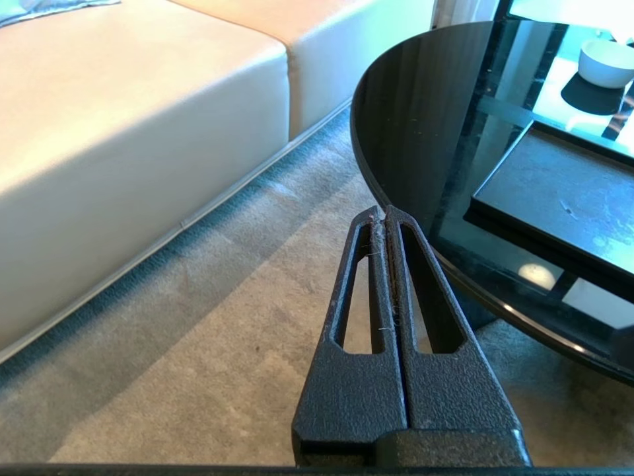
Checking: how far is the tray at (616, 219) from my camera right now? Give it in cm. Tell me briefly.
The distance from the camera to the tray at (616, 219) is 53.5 centimeters.

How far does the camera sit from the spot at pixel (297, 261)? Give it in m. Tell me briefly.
Measured from the camera, the spot at pixel (297, 261) is 1.058 meters away.

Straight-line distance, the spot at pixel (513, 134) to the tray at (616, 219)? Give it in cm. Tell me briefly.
Straight-line distance, the spot at pixel (513, 134) to the tray at (616, 219): 21.5 centimeters.

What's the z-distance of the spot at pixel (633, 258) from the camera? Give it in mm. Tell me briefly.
The z-distance from the camera to the spot at pixel (633, 258) is 489 millimeters.

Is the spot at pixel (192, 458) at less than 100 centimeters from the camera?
Yes

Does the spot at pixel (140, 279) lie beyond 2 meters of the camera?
No

